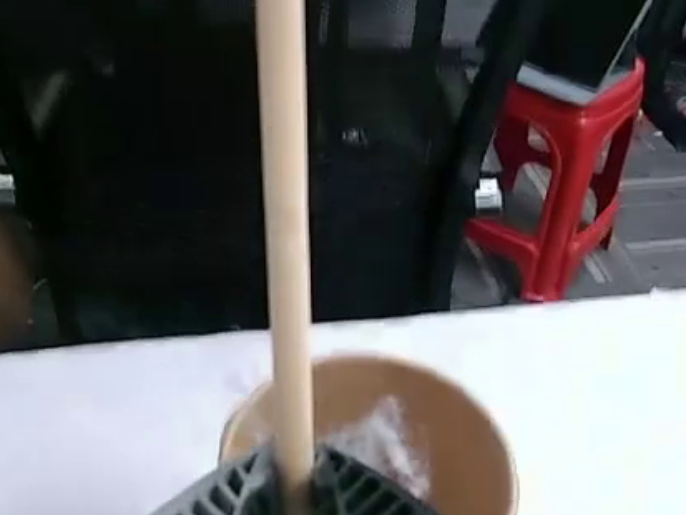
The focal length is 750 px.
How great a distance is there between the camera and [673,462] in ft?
1.341

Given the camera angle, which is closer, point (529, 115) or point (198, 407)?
point (198, 407)

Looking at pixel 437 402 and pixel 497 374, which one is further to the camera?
pixel 497 374

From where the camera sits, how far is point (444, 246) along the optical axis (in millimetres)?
851

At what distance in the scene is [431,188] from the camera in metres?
0.796

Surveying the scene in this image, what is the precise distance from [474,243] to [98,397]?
56.31 inches

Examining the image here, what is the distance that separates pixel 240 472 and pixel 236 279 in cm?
69.6

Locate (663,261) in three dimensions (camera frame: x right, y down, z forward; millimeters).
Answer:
(750, 11, 1779)

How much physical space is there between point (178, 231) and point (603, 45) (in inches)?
40.11

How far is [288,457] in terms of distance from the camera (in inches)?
4.76

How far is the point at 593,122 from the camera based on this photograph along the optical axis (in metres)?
1.446

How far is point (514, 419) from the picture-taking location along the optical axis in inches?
16.76

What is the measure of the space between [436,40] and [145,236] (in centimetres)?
34.4

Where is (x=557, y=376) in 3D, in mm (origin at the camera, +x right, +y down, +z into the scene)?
(130, 72, 453)

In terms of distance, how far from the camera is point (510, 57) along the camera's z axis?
0.672 m

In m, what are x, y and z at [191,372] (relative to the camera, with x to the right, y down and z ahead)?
(-0.091, 0.069, 0.444)

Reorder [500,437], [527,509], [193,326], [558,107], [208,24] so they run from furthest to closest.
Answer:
[558,107], [193,326], [208,24], [527,509], [500,437]

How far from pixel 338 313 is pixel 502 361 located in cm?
42.4

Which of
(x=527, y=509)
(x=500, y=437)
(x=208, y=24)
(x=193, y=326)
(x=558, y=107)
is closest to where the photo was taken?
(x=500, y=437)

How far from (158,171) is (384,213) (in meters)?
0.236

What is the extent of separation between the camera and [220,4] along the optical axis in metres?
0.572

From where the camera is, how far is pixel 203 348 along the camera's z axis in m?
0.460

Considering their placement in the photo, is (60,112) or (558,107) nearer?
(60,112)
